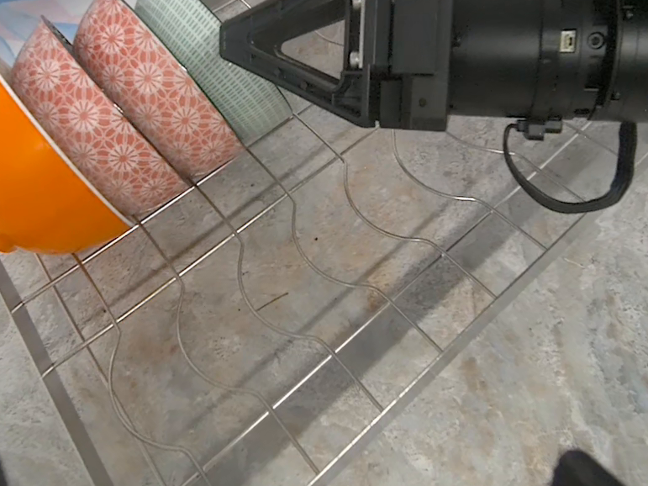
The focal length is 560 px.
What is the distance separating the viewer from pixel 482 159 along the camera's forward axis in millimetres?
383

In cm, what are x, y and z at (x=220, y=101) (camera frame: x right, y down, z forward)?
(-5.5, -7.0, 28.4)

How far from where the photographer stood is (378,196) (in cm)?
37.2

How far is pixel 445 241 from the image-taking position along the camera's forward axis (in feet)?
1.17

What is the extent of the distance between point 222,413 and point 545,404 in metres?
0.17

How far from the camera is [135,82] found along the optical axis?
263 millimetres

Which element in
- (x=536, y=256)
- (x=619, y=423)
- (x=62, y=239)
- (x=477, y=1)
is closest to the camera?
(x=477, y=1)

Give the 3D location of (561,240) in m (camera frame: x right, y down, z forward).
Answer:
(0.137, -0.004, 0.345)

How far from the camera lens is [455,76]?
21.3 cm

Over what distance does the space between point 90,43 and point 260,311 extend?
0.549 feet

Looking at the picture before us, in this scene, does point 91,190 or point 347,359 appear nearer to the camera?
point 91,190

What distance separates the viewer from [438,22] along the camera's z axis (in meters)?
0.20

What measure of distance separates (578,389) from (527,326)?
36 mm

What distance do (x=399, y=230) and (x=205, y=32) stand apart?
167 mm

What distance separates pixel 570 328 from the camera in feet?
1.08

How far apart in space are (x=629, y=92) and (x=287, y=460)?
0.22 m

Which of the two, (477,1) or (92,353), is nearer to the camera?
(477,1)

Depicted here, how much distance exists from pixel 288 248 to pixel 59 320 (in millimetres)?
143

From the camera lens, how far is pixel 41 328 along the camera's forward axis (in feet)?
1.10

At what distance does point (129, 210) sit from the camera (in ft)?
0.96

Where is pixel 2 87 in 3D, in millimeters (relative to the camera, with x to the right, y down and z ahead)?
(-143, -65, 234)

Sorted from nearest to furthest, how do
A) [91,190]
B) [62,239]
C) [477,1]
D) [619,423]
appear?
1. [477,1]
2. [91,190]
3. [62,239]
4. [619,423]

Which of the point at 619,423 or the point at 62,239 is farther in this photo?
the point at 619,423
